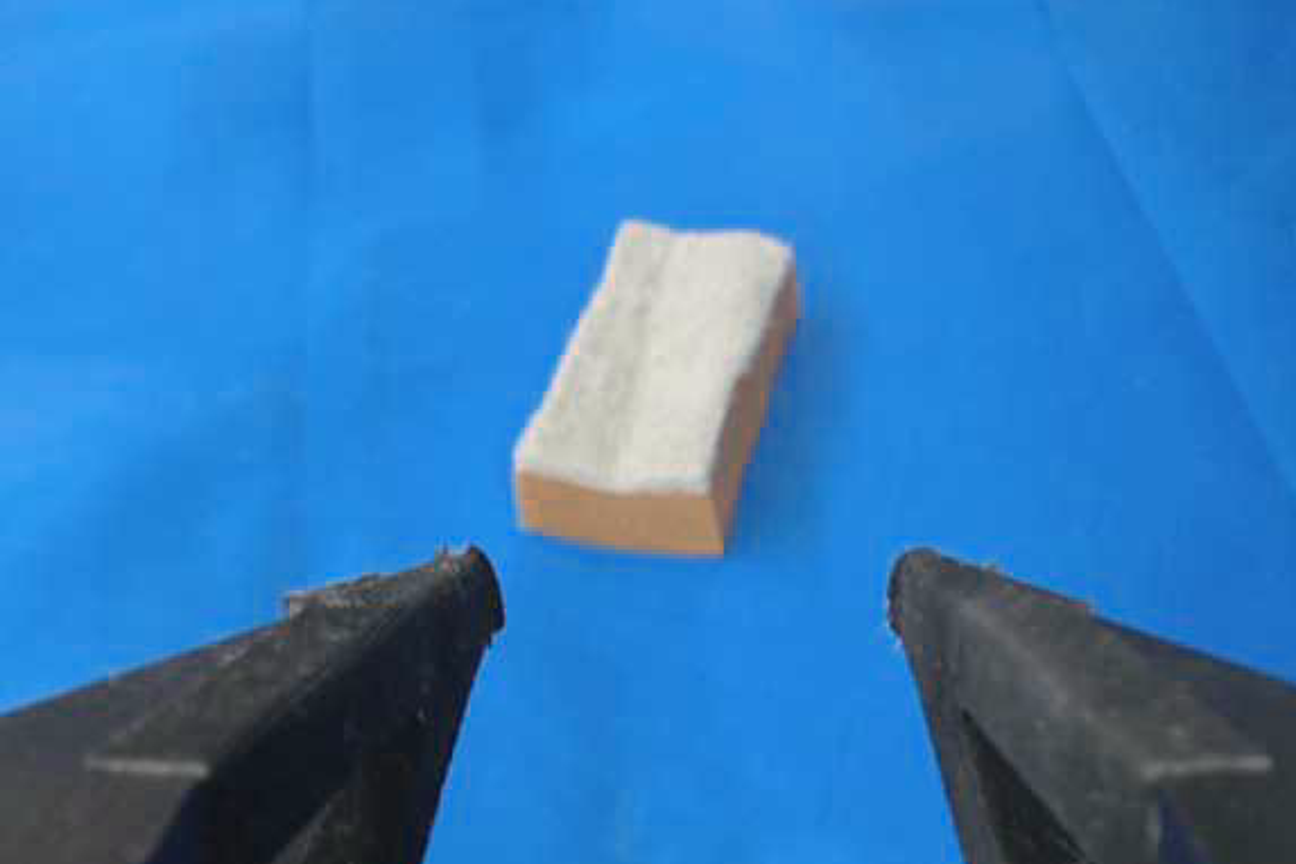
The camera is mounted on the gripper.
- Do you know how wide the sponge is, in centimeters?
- 6.1 cm
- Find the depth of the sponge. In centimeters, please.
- 40.0 cm
